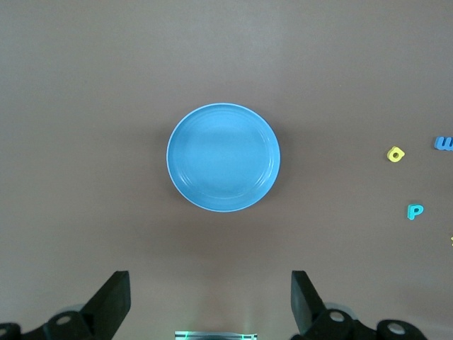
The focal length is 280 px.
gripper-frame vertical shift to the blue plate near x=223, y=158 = up 6 centimetres
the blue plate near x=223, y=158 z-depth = 50 centimetres
